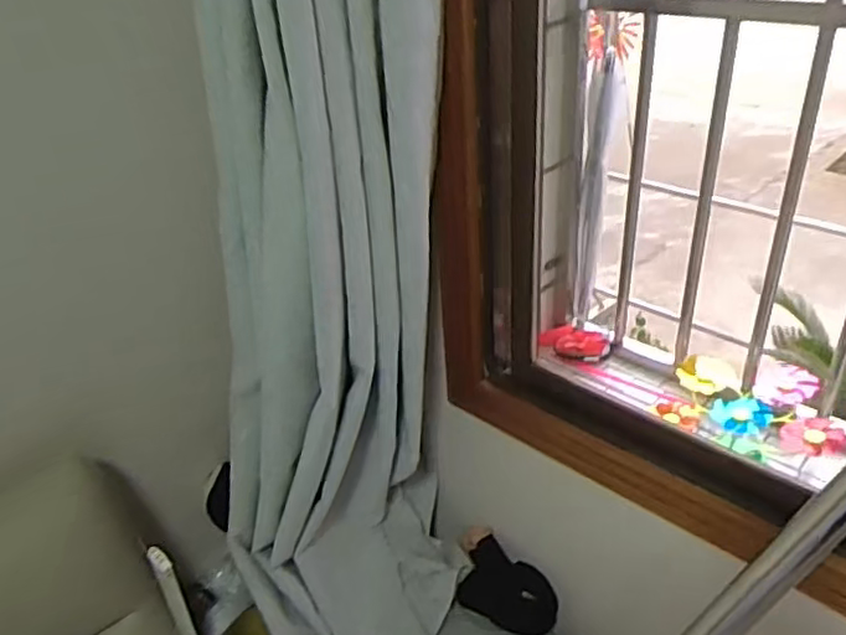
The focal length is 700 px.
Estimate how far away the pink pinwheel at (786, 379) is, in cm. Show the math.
Edge pixels: (758, 371), (819, 391)
Physical span: about 11.0 cm
Span in the image = sqrt((819 - 758)^2 + (391 - 371)^2) = 64 px
Depth = focal length * physical span / span in the image = 700 * 11.0 / 64 = 120.3 cm
